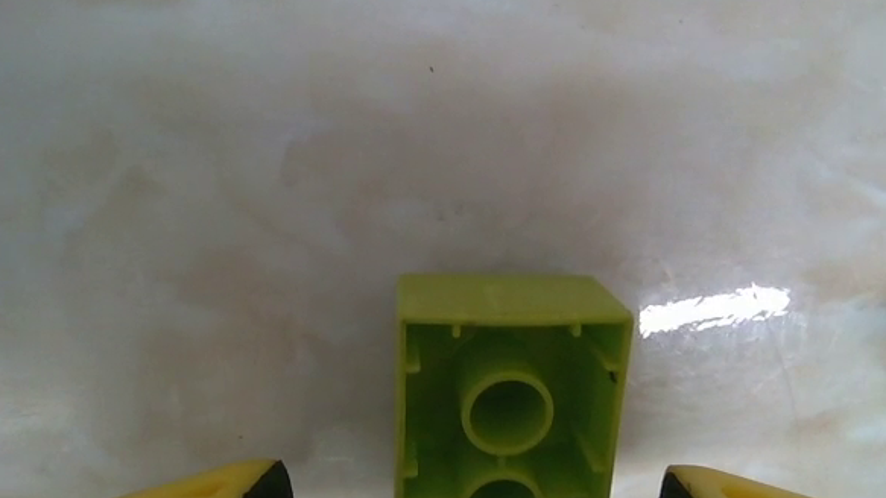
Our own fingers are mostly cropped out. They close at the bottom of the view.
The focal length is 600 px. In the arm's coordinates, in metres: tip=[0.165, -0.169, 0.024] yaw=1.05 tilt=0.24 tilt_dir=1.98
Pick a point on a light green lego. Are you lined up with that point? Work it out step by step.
Light green lego: pixel (511, 436)
Where the gripper would land: (473, 491)
Offset right in the picture ≈ 0.006 m
Offset up in the picture ≈ 0.010 m
Picture right, in the arm's axes = (cos(yaw), sin(yaw)) = (cos(1.05), sin(1.05)) = (0.498, 0.867)
Picture up, in the arm's axes = (-sin(yaw), cos(yaw)) = (-0.867, 0.498)
Move = offset right · picture right + offset up · picture up = 0.006 · (0.498, 0.867) + 0.010 · (-0.867, 0.498) = (-0.006, 0.010) m
Goal = tip + move = (0.165, -0.169) + (-0.006, 0.010) = (0.159, -0.159) m
Distance to move = √((-0.006)² + 0.010²) = 0.012 m
Lined up (within 0.02 m)? 0.012 < 0.02, so yes
